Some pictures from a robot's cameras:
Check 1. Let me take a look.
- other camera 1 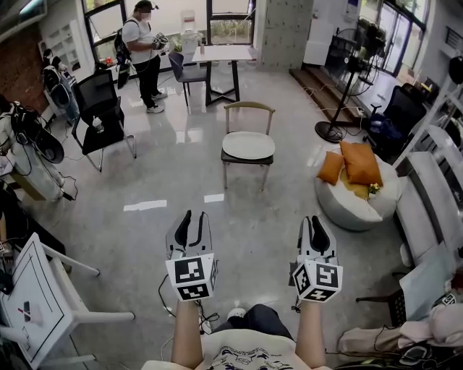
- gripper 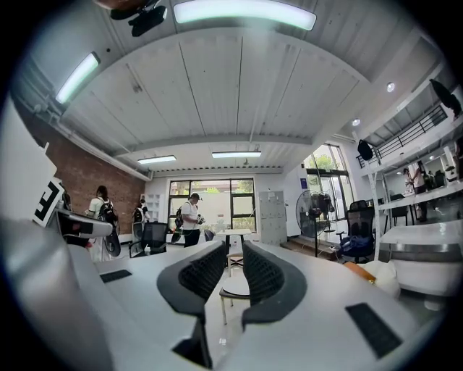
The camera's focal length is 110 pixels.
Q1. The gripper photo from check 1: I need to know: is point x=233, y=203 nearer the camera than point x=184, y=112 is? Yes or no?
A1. No.

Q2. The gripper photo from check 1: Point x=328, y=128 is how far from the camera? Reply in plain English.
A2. Somewhere near 2.3 metres.

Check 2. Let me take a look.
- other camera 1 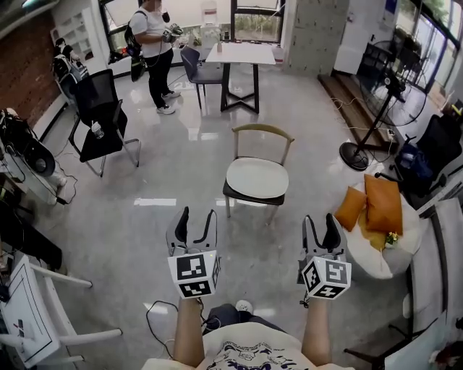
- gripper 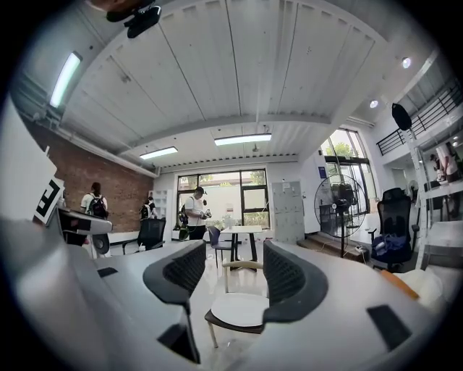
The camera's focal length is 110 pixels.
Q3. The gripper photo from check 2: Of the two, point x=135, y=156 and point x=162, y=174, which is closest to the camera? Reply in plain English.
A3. It looks like point x=135, y=156 is nearer.

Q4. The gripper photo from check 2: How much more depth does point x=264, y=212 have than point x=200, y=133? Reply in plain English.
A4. 1.6 metres more distance.

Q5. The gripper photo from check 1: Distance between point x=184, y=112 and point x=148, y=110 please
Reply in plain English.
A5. Looks like 0.8 metres.

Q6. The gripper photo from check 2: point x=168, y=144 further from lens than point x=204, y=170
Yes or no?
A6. No.

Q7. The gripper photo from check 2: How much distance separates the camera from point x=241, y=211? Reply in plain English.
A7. About 4.6 metres from the camera.

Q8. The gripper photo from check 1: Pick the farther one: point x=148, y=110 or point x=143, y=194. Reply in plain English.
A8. I think point x=143, y=194.

